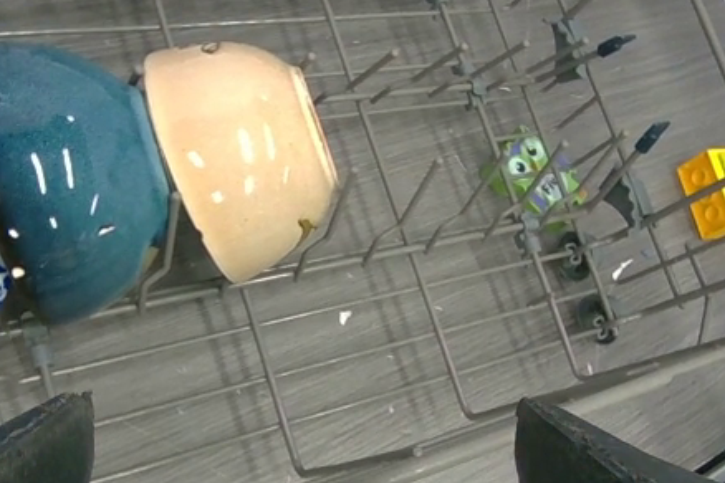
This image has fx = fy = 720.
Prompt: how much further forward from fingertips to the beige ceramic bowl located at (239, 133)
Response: 17.8 cm in the pointing direction.

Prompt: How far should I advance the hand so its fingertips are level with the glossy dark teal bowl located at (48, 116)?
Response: 14.9 cm in the pointing direction.

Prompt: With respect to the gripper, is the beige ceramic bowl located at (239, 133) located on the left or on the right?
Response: Left, judging by the image.

